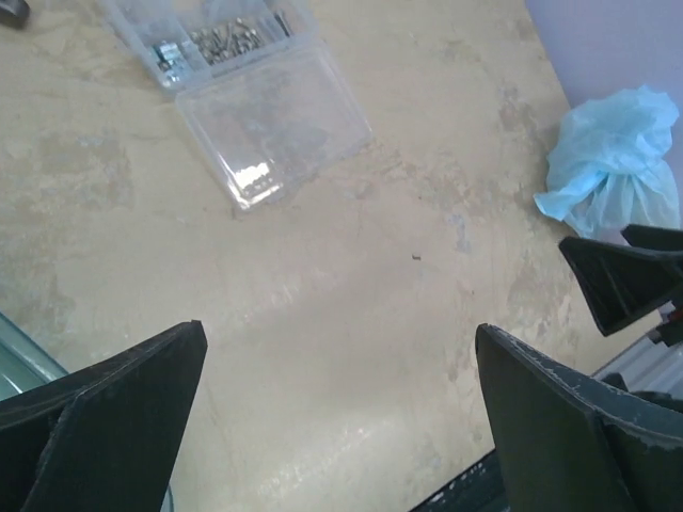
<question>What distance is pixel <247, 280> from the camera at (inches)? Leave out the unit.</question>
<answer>18.9</answer>
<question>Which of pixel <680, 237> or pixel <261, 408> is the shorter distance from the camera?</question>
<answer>pixel <680, 237></answer>
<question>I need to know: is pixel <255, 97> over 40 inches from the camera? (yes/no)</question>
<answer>No.</answer>
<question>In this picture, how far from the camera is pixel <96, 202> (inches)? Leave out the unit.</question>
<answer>17.3</answer>
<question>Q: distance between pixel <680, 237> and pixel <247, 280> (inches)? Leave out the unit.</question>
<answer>15.5</answer>
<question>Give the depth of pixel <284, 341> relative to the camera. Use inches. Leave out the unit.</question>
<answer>18.9</answer>
